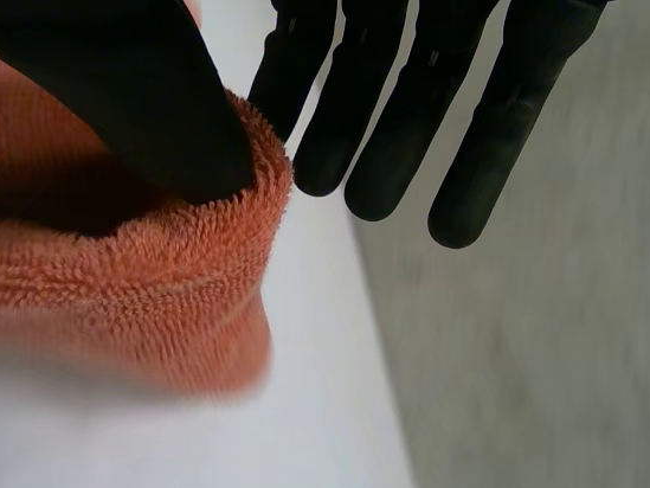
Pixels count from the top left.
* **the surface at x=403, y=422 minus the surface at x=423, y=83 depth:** 482mm
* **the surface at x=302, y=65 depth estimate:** 133mm
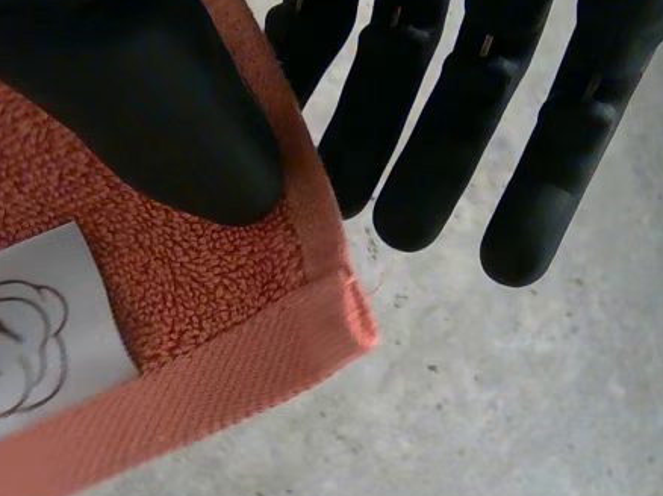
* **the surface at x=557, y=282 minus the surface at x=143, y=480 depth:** 296mm
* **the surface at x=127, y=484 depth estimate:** 543mm
